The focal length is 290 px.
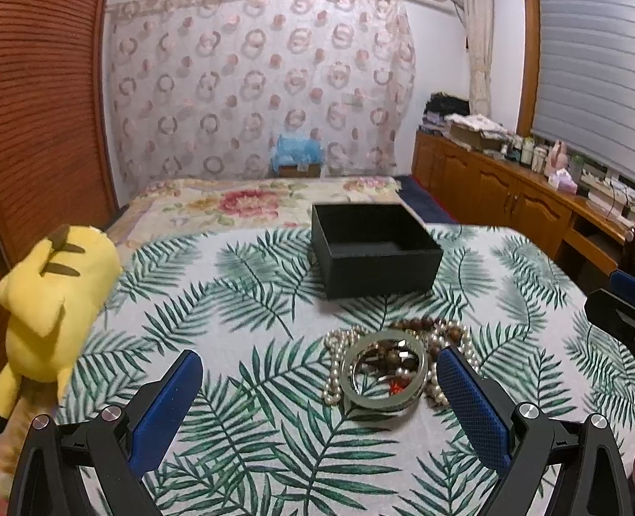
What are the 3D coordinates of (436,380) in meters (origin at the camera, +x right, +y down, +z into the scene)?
(0.098, 0.100, 0.211)

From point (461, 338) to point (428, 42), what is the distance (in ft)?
8.076

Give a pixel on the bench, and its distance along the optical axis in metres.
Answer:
[244, 425], 0.189 metres

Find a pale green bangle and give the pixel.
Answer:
(384, 375)

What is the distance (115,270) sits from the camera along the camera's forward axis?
594 millimetres

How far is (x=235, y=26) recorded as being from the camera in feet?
4.905

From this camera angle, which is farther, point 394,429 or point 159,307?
point 159,307

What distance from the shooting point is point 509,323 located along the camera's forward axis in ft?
0.934

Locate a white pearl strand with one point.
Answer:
[334,373]

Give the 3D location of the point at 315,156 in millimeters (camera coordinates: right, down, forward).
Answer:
(-15, -742, 2050)

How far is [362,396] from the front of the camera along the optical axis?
0.206 meters

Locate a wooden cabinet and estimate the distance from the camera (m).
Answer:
[504,200], 1.357 m

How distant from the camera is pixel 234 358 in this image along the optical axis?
243 millimetres

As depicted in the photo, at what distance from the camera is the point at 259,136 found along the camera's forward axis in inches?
78.40

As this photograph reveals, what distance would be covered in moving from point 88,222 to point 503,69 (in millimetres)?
2669

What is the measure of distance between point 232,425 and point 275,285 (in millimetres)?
172

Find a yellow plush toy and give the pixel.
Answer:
[52,297]

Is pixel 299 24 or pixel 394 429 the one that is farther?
pixel 299 24

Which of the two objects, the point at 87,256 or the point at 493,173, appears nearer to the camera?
the point at 87,256

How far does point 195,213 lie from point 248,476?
112.9cm

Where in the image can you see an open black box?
(375, 249)

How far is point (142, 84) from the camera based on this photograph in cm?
154.6

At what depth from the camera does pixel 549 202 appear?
3.463ft
